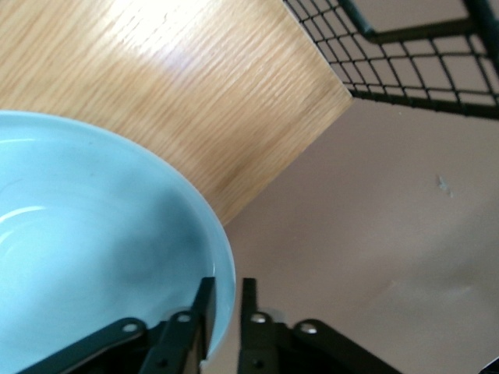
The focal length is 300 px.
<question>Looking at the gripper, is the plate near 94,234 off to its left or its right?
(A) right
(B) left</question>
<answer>B</answer>
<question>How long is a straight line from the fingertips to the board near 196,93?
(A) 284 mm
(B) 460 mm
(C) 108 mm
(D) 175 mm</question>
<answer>C</answer>
